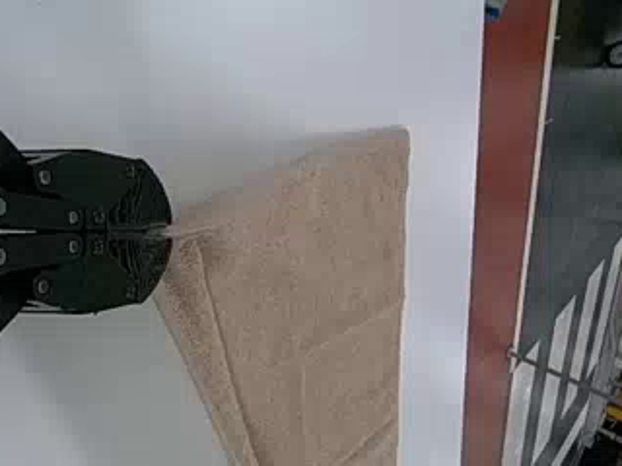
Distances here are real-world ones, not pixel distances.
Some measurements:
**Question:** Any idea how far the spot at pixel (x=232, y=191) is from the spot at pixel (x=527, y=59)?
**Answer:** Around 2605 millimeters

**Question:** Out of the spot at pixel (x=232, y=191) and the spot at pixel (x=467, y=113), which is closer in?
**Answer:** The spot at pixel (x=232, y=191)

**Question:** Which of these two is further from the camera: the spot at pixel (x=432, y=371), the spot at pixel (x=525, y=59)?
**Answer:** The spot at pixel (x=525, y=59)

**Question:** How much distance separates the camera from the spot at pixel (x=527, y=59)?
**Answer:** Around 2373 millimeters

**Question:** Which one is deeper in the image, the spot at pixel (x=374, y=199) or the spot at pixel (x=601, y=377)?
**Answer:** The spot at pixel (x=601, y=377)

